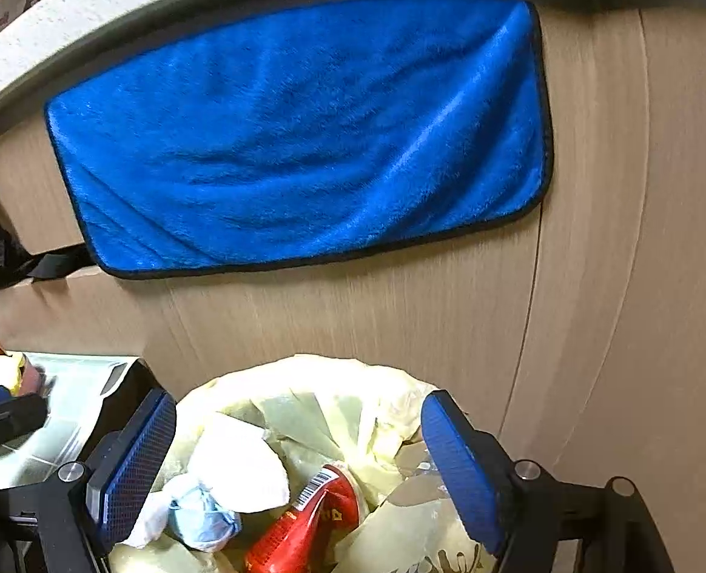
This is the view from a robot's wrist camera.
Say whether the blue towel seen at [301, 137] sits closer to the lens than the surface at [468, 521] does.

Nope

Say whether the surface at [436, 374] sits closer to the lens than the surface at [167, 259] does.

Nope

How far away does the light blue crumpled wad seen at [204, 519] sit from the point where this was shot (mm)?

175

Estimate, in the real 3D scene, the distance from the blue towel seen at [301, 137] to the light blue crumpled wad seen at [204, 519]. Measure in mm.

239

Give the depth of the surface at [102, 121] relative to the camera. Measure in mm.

201

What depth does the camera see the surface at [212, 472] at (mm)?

205

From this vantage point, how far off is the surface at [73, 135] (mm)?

202

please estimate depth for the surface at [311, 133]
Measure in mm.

215

